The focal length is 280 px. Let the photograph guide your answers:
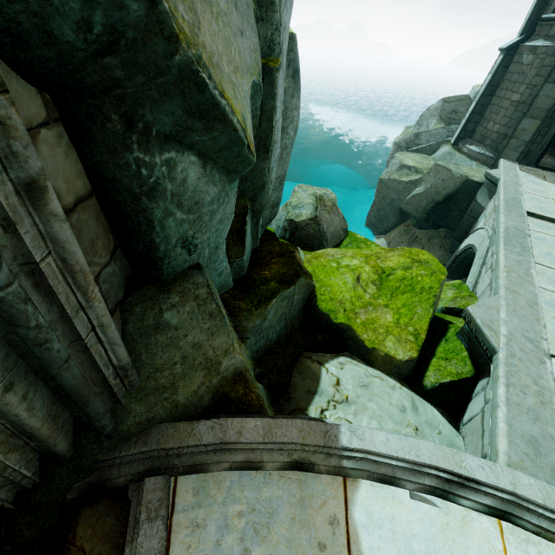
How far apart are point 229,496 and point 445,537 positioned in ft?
6.63

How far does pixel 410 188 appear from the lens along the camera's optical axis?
14.2 m

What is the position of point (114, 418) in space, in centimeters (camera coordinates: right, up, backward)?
(-152, -131, -259)

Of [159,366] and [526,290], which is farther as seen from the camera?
[526,290]

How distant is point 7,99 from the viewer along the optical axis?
3.82 feet

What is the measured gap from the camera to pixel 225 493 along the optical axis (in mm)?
2643

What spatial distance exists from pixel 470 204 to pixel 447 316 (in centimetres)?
851

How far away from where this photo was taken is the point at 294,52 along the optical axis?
5.25 metres

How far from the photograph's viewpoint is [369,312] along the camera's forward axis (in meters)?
5.24

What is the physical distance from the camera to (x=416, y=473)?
9.31ft

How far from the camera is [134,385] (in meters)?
2.65

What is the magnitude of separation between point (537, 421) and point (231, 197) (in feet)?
14.5

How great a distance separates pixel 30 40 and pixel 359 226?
19274 mm

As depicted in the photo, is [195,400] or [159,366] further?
[195,400]

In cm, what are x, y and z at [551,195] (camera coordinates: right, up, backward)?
(952, 284, -962)

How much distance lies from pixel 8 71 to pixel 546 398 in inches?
228

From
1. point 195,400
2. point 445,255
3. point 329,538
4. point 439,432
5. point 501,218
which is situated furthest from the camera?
point 445,255

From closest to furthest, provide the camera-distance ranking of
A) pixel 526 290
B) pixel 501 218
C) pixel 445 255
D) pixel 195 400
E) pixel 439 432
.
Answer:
1. pixel 195 400
2. pixel 439 432
3. pixel 526 290
4. pixel 501 218
5. pixel 445 255

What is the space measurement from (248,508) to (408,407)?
2.72 meters

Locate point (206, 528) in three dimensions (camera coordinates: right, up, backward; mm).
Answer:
(-623, -2214, -2447)

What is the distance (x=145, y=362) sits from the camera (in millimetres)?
2699

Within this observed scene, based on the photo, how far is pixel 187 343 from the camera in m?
2.95

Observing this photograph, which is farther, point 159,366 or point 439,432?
point 439,432
